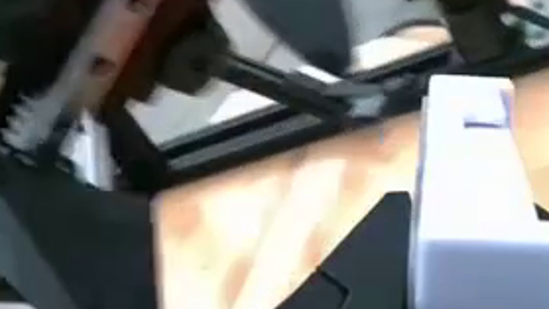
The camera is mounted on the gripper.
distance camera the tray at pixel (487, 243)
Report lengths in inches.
2.5in

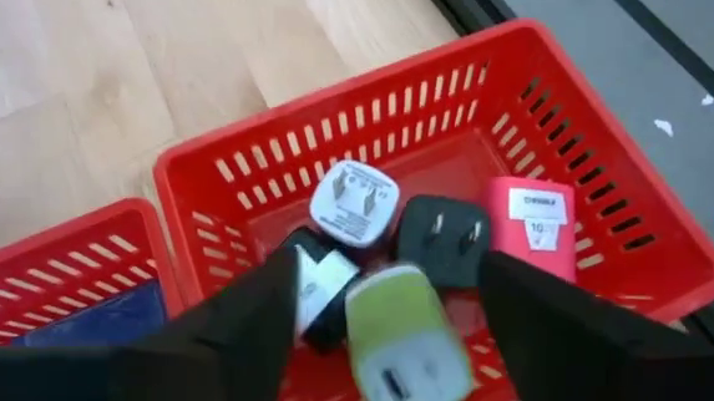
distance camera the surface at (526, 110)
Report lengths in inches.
6.1in

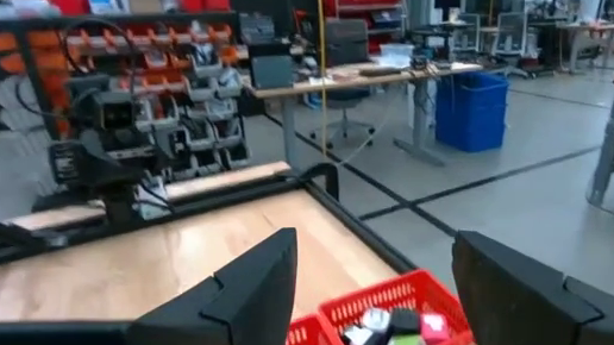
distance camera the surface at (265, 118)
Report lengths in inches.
162.6in

